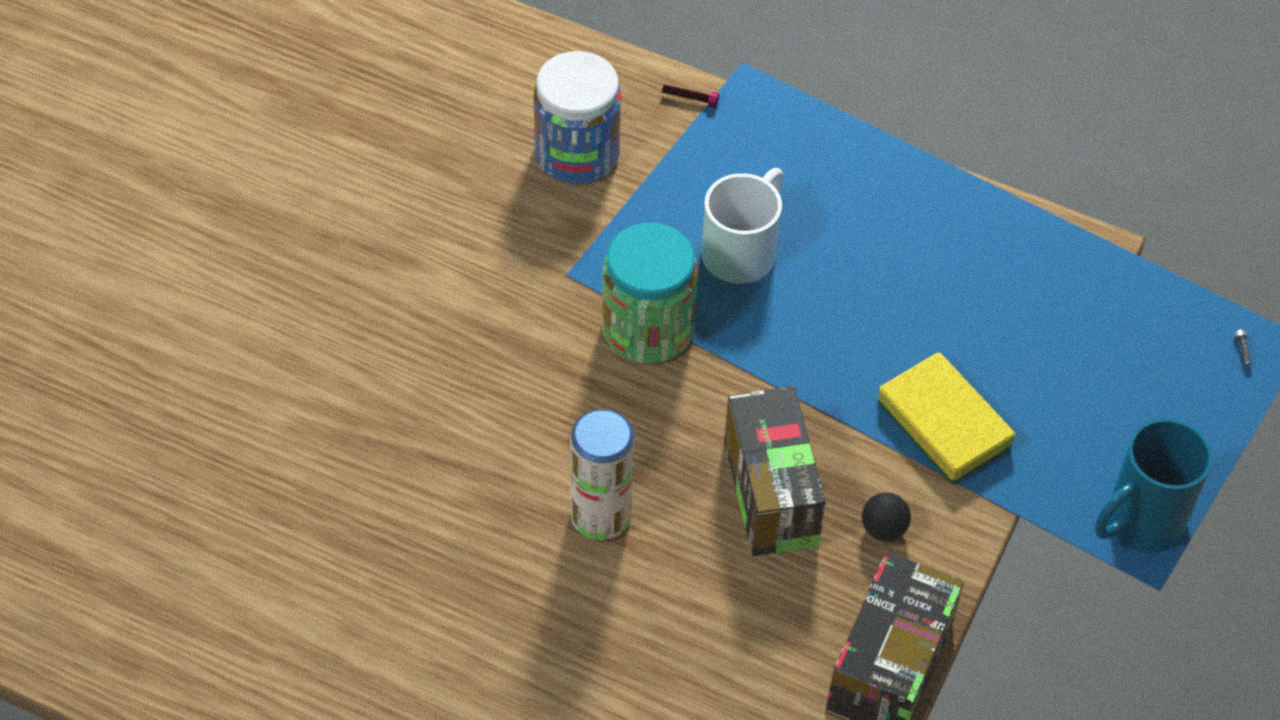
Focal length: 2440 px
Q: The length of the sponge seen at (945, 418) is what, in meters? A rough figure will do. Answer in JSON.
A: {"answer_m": 0.1}
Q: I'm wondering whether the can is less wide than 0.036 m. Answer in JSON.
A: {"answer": false}
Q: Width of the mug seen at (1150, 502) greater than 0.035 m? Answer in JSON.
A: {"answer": true}
